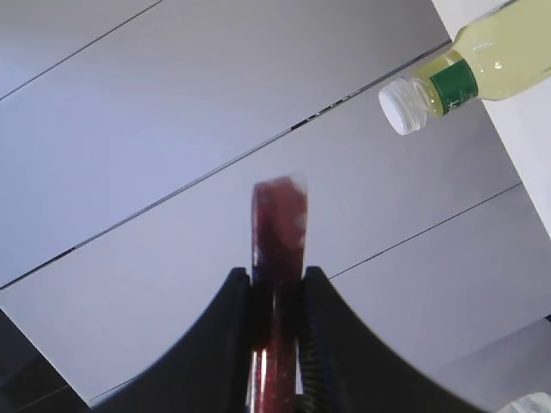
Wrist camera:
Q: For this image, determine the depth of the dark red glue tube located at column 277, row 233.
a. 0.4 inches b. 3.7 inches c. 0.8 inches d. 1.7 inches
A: b
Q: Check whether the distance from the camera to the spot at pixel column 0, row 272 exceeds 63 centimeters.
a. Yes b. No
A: a
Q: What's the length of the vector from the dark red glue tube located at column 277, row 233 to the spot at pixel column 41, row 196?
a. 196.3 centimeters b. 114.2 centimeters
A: b
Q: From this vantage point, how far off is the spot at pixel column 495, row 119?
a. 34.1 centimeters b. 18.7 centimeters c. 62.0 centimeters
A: c
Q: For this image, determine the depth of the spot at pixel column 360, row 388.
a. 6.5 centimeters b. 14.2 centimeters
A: a
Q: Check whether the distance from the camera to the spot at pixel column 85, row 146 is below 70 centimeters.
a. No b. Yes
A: a
